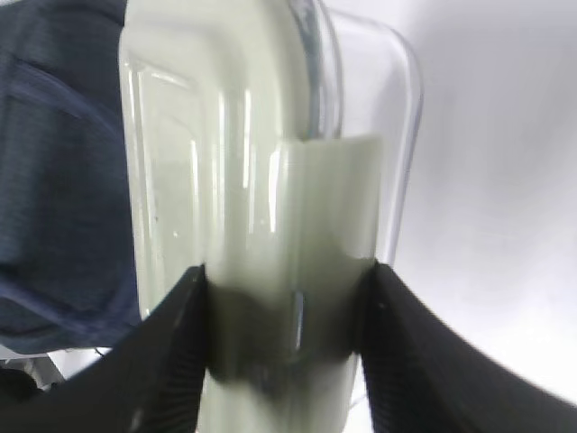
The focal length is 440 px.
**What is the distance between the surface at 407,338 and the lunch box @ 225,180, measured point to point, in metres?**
I'd say 0.051 metres.

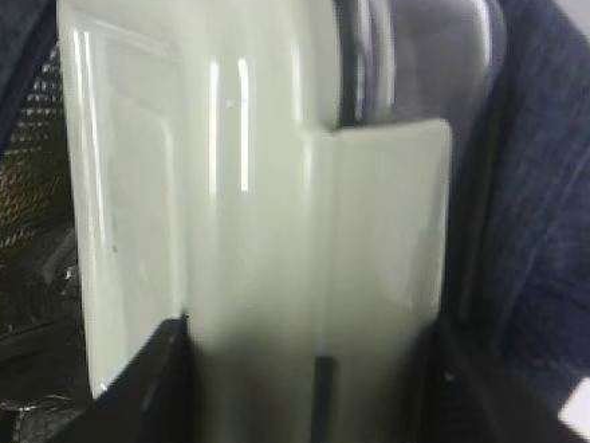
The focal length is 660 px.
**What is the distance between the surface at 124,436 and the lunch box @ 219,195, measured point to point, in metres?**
I'd say 0.035 metres.

